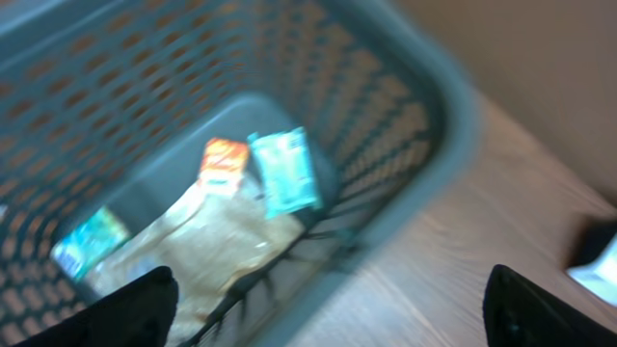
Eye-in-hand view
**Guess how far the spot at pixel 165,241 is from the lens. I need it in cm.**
Approx. 39.7 cm

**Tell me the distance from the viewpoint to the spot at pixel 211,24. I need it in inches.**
Approx. 13.6 in

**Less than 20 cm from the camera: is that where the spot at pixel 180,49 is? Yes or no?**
No

